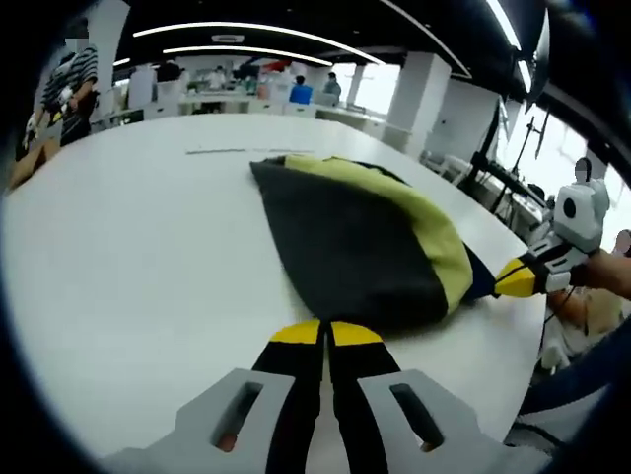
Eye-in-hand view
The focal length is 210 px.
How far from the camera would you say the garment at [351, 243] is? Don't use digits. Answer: Sixteen centimetres.
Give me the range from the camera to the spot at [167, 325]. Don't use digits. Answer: Ten centimetres.
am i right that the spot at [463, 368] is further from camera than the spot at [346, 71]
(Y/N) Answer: N.
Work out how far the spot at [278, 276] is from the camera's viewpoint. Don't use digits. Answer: Sixteen centimetres.
